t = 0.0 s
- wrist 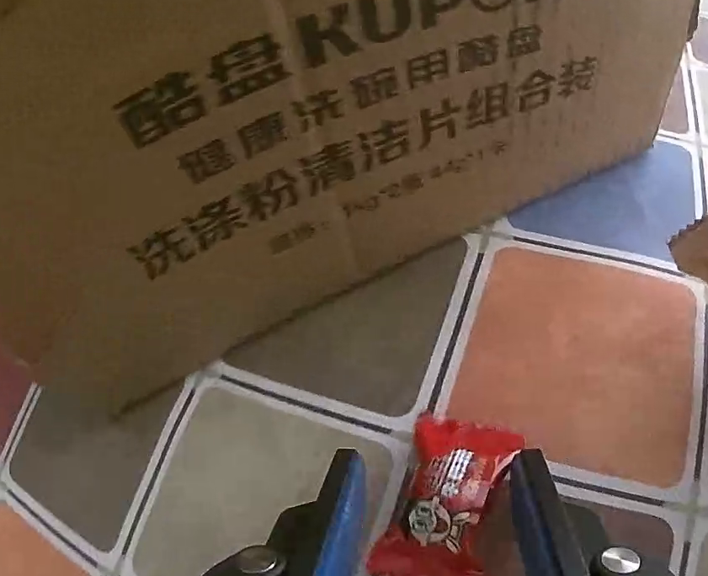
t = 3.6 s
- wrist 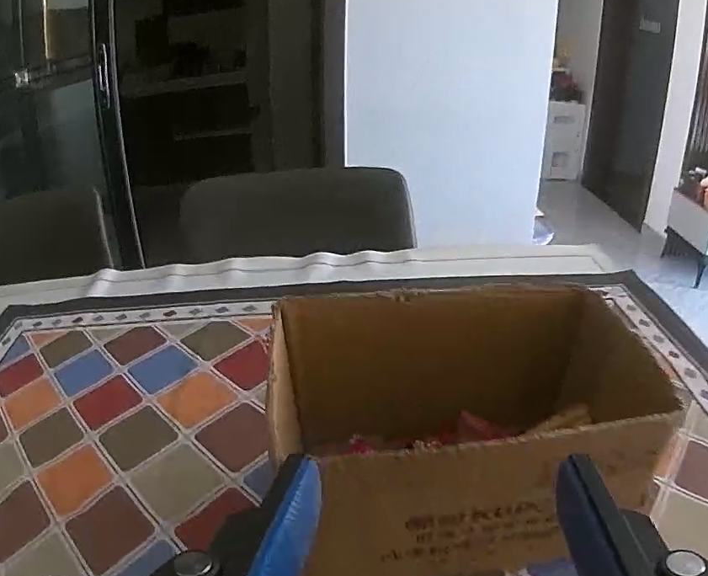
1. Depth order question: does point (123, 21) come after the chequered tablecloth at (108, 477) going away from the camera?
yes
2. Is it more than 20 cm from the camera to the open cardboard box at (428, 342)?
yes
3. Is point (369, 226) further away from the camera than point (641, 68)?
no
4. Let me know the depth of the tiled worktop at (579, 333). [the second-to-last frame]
14.1 cm
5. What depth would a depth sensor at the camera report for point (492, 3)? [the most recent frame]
125.7 cm
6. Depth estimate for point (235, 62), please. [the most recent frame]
316.5 cm
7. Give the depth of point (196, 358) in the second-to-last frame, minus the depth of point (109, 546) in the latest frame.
-18.7 cm
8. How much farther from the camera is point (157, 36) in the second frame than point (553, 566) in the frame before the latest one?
304.1 cm
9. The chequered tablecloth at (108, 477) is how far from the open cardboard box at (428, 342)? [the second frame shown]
30.8 cm
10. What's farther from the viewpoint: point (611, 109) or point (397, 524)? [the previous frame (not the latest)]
point (611, 109)
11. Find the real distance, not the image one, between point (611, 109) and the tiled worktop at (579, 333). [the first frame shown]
7.4 cm
